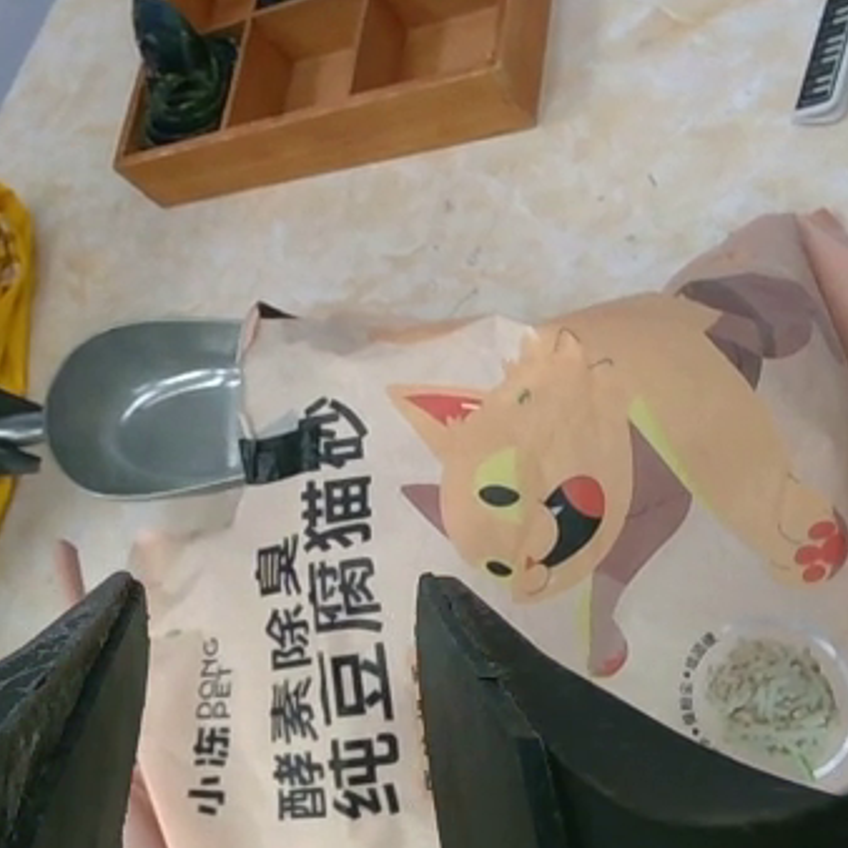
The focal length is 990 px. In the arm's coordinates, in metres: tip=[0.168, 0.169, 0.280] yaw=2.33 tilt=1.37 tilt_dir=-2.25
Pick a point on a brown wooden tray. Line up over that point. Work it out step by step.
Brown wooden tray: at (370, 79)
Going straight down, the gripper lands at: (694, 794)
Error right in the picture ≈ -0.100 m
Error up in the picture ≈ 0.374 m
Picture right, in the arm's axes = (cos(yaw), sin(yaw)) = (cos(2.33), sin(2.33)) = (-0.688, 0.725)
Picture up, in the arm's axes = (-sin(yaw), cos(yaw)) = (-0.725, -0.688)
Move = error right · picture right + error up · picture up = -0.100 · (-0.688, 0.725) + 0.374 · (-0.725, -0.688) = (-0.202, -0.330) m
Target = tip + move = (0.168, 0.169) + (-0.202, -0.330) = (-0.034, -0.161) m
Distance to move = √((-0.202)² + (-0.330)²) = 0.387 m
Lined up already (within 0.02 m)? 0.387 ≥ 0.02, so no
